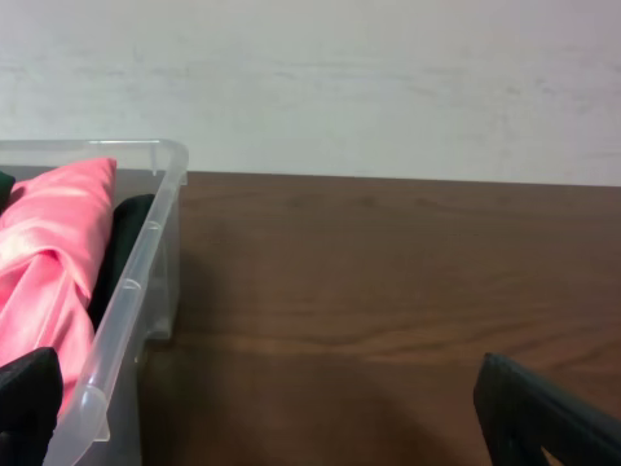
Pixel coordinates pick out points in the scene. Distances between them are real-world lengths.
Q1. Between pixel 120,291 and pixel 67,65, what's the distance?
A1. 486 mm.

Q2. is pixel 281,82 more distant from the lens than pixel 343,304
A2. Yes.

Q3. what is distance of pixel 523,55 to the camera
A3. 558 mm.

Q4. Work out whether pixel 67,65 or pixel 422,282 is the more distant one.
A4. Pixel 67,65.

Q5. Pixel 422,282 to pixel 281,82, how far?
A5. 316 mm.

